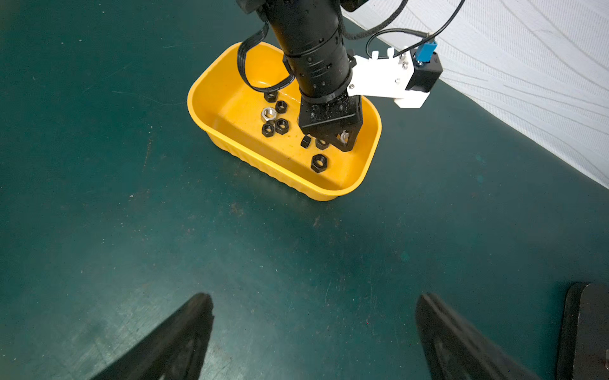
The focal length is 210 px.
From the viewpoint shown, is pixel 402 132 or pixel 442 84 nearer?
pixel 402 132

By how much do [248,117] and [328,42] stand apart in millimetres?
202

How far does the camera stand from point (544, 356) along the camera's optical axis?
0.308 m

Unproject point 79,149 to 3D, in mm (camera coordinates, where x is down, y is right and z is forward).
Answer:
(-45, -309, 284)

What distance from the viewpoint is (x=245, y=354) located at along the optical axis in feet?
0.793

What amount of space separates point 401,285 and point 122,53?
555mm

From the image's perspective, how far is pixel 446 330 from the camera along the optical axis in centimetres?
7.7

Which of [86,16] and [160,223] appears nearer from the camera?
[160,223]

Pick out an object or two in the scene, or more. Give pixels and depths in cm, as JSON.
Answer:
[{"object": "black nuts", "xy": [282, 126], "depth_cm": 35.8}, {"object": "storage box", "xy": [267, 166], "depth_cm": 28.2}]

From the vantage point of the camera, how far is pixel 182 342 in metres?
0.075

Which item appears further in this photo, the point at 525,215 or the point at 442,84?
the point at 442,84

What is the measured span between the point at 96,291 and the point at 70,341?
0.142 feet

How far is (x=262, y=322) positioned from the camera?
0.840 feet

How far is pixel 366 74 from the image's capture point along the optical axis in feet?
0.752

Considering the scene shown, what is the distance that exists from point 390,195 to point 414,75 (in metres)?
0.181

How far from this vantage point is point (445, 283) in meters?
0.319

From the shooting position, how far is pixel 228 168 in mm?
317

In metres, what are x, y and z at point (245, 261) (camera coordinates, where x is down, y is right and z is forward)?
(0.092, -0.085, 0.276)
